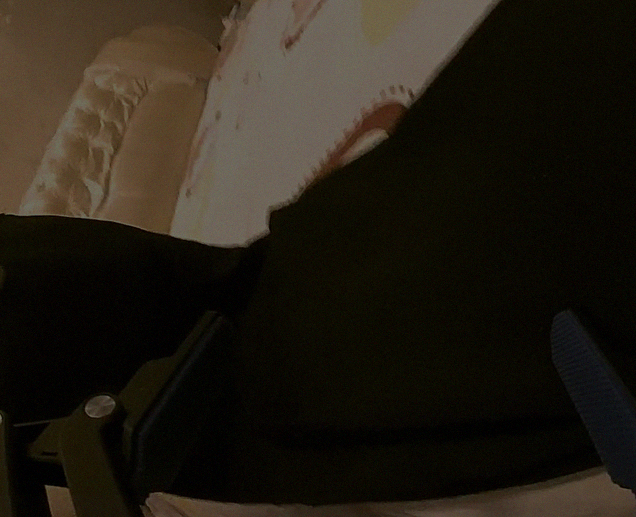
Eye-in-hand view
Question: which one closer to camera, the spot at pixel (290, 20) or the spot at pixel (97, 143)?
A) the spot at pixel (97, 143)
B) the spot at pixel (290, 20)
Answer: B

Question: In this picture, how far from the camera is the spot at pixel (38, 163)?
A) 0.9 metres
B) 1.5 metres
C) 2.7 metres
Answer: B

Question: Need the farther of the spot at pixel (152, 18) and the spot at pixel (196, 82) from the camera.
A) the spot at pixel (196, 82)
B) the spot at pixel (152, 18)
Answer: B

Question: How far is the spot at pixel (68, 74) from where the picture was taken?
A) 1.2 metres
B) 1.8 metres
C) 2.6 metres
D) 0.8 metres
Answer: B

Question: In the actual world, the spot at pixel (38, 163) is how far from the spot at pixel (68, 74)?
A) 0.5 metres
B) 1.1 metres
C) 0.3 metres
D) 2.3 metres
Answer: A

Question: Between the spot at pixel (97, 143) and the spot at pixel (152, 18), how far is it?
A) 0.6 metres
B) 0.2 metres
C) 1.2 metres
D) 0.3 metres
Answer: C

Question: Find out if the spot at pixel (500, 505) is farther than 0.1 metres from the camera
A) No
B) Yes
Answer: B

